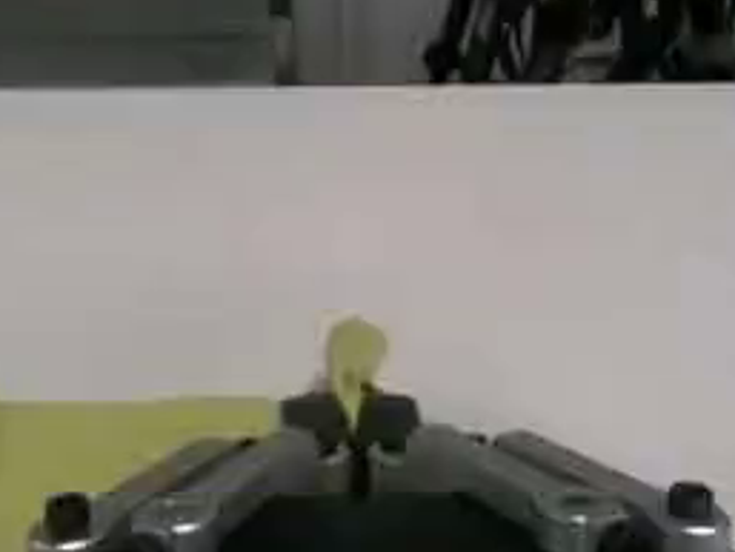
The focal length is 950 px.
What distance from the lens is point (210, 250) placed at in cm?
28.0

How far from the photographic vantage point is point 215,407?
224mm

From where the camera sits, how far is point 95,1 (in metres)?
1.163

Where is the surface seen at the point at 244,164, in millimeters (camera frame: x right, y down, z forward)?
(-43, -39, 324)

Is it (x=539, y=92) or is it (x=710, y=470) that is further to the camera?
(x=539, y=92)

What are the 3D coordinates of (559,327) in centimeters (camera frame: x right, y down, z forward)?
(4.9, 1.3, 24.8)

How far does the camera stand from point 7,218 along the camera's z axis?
298 millimetres

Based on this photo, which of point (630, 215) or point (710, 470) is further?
point (630, 215)

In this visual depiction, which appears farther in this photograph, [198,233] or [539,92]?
[539,92]

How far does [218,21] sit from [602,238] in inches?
38.08

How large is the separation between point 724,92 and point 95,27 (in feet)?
3.224

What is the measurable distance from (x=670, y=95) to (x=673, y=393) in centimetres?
17.4

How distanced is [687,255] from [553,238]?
0.124 feet

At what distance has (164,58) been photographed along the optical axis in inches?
47.12

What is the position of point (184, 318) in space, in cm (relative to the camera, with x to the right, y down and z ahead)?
(-4.9, 1.1, 25.4)

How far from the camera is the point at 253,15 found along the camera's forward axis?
1.152 m

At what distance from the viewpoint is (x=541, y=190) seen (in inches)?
12.03

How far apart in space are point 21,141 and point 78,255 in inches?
3.42

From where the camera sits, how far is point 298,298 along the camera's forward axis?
0.854ft

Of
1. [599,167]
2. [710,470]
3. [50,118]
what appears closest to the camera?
[710,470]

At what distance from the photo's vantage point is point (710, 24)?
3.030 feet

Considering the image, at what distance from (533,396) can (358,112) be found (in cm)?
16.2

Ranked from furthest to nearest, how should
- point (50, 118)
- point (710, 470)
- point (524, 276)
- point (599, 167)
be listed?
point (50, 118), point (599, 167), point (524, 276), point (710, 470)
